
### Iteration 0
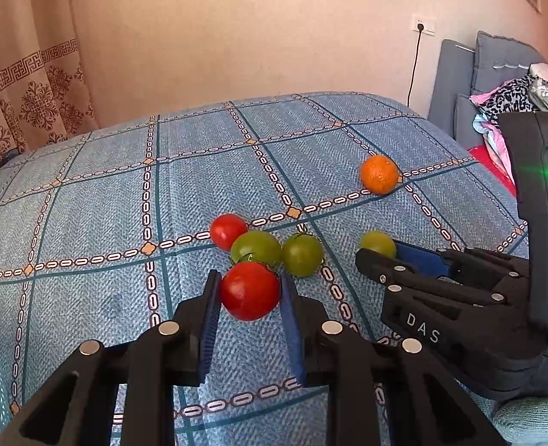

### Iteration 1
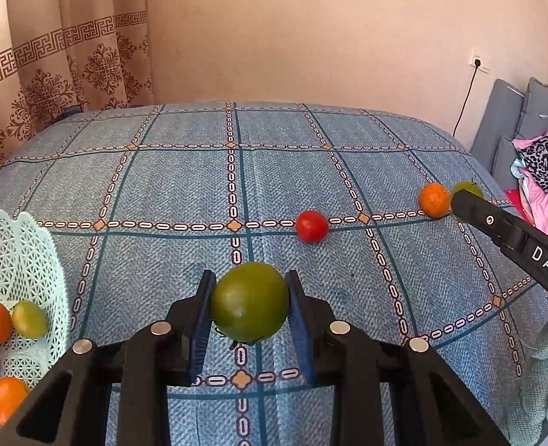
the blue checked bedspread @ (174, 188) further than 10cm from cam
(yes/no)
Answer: Yes.
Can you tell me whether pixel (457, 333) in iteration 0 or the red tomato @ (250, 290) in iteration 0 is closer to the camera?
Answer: Pixel (457, 333) in iteration 0.
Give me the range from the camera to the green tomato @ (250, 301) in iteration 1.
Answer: ~9.8cm.
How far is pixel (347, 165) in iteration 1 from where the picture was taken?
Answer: ~30.9cm.
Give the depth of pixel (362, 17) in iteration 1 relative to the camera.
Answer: ~75.7cm.
